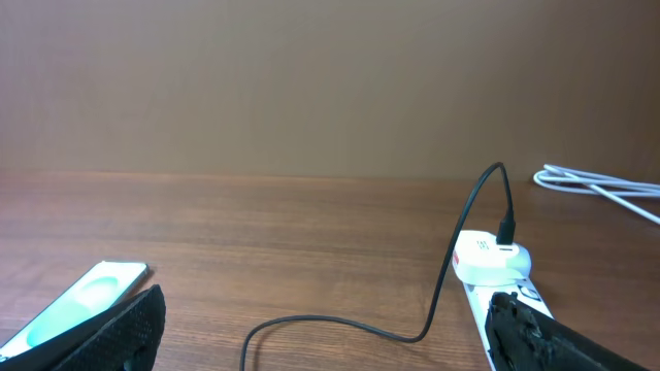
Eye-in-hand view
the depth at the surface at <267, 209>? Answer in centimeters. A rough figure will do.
Roughly 53 centimeters from the viewpoint.
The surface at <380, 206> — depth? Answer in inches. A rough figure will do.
21 inches from the camera.
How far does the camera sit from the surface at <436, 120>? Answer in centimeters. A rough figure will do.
Depth: 58 centimeters.
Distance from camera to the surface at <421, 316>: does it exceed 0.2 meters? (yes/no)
yes
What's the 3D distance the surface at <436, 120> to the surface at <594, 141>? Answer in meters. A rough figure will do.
About 0.27 meters.
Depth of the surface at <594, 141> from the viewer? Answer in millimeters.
About 573 millimeters.
